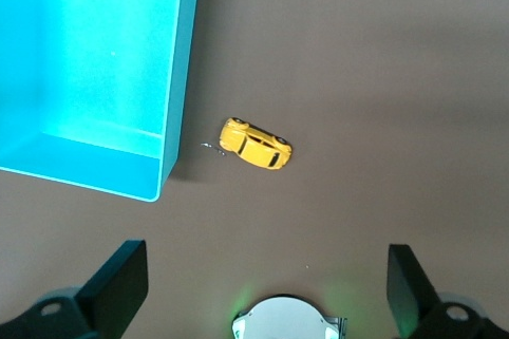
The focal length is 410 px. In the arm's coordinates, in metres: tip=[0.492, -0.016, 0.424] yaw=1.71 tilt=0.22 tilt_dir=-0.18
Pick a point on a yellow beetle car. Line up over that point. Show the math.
Yellow beetle car: at (259, 147)
Going straight down, the gripper lands at: (307, 67)
Error right in the picture ≈ -0.069 m
Error up in the picture ≈ -0.110 m
Picture right, in the arm's axes = (cos(yaw), sin(yaw)) = (cos(1.71), sin(1.71)) = (-0.139, 0.990)
Picture up, in the arm's axes = (-sin(yaw), cos(yaw)) = (-0.990, -0.139)
Move = error right × picture right + error up × picture up = -0.069 × (-0.139, 0.990) + (-0.110) × (-0.990, -0.139) = (0.118, -0.053) m
New position = tip + move = (0.492, -0.016) + (0.118, -0.053) = (0.610, -0.069) m
Distance to move = √(0.118² + (-0.053)²) = 0.129 m
Already lined up (within 0.02 m)? 0.129 ≥ 0.02, so no
